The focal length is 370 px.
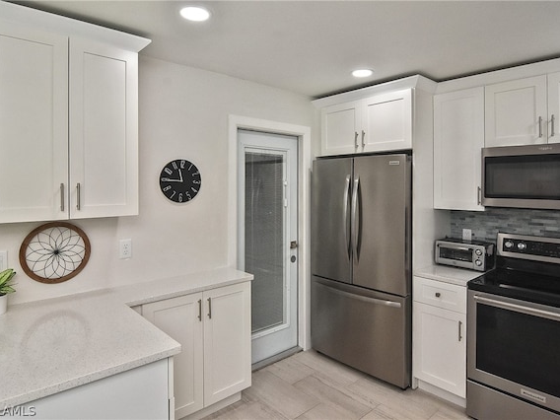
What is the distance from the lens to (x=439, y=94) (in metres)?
2.92

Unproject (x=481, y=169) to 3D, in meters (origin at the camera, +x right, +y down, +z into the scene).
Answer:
(1.48, -0.30, 2.68)

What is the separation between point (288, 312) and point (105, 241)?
182 centimetres

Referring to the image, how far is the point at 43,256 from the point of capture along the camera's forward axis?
6.65 feet

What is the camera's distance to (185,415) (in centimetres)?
225

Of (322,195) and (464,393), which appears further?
(322,195)

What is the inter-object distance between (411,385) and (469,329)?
69cm

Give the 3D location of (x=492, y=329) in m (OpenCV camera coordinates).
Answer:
(1.37, 0.77, 2.35)

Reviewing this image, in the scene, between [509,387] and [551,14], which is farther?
[509,387]

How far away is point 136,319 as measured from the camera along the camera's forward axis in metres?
1.72

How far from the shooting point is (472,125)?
8.95 ft

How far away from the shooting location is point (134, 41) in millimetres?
1995

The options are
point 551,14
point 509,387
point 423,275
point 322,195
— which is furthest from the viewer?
point 322,195

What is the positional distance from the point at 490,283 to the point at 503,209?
2.64 feet

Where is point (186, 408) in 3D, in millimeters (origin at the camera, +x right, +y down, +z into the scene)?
(-574, 1224, 2254)

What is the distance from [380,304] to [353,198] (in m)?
0.85

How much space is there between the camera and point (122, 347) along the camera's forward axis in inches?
56.5

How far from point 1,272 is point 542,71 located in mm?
3423

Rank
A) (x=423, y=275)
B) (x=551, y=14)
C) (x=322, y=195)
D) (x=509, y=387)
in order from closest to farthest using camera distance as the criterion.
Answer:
(x=551, y=14) → (x=509, y=387) → (x=423, y=275) → (x=322, y=195)

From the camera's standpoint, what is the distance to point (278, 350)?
132 inches

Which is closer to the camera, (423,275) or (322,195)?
(423,275)

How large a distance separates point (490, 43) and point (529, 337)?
5.83 ft

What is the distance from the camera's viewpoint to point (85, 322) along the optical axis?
1.70m
